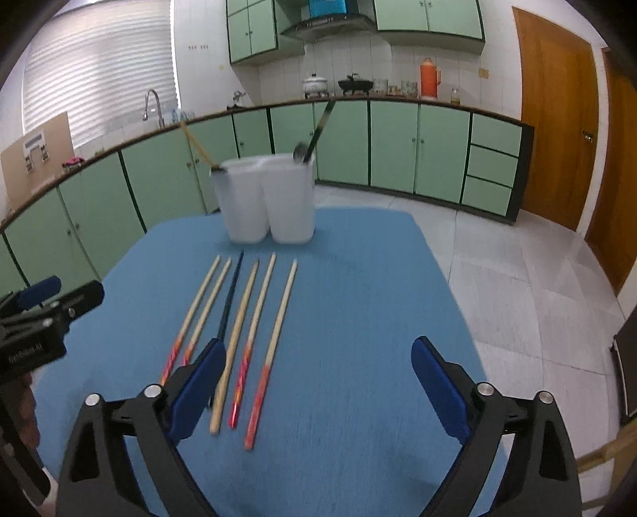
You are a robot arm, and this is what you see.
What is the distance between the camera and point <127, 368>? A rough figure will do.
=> 20 centimeters
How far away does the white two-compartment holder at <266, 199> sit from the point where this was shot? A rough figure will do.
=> 33 centimeters
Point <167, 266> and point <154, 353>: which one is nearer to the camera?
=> point <154, 353>
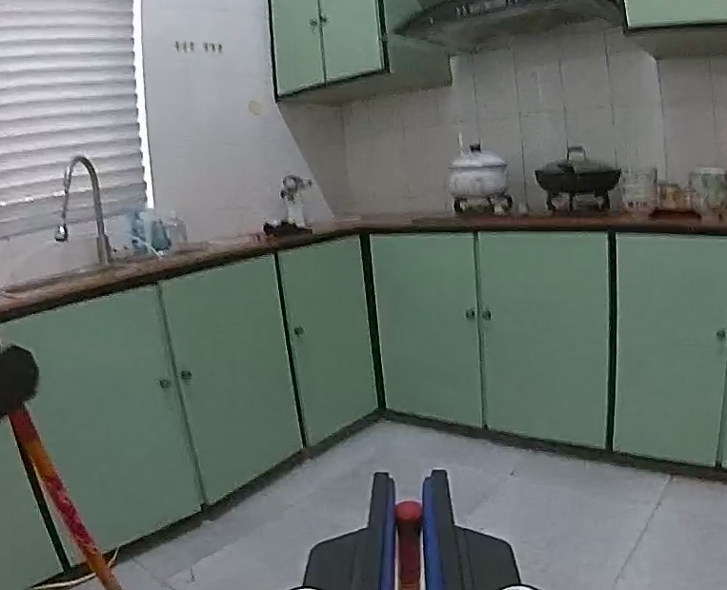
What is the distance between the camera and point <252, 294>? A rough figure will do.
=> 180 centimeters
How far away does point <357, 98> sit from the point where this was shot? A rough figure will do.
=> 268 centimeters
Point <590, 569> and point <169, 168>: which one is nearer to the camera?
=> point <590, 569>
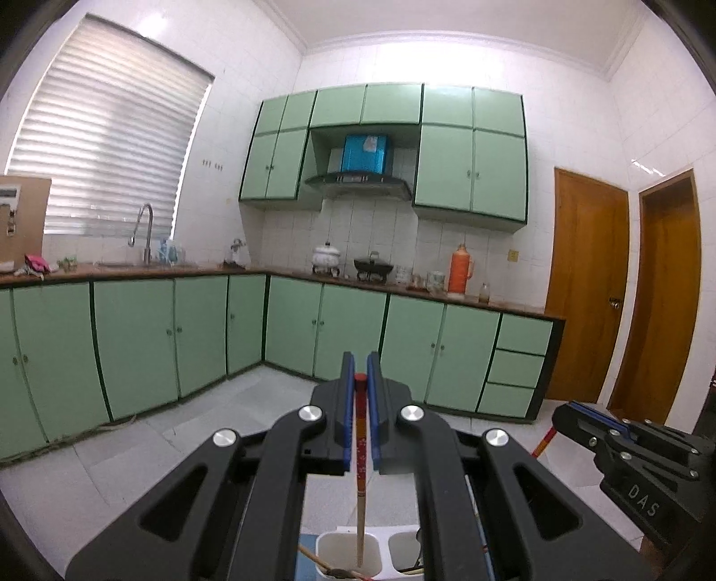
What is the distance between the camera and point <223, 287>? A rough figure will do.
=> 159 centimeters
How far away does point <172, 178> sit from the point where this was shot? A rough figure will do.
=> 150 centimeters
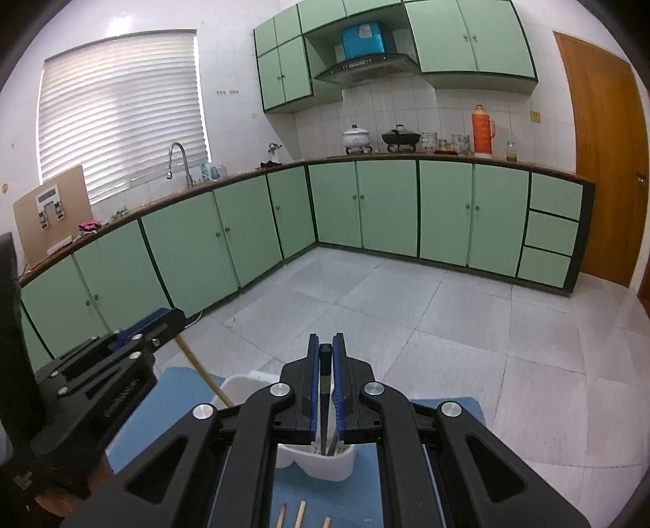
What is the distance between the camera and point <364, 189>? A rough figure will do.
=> 173 centimeters
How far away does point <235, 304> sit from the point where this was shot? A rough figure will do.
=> 159 centimeters
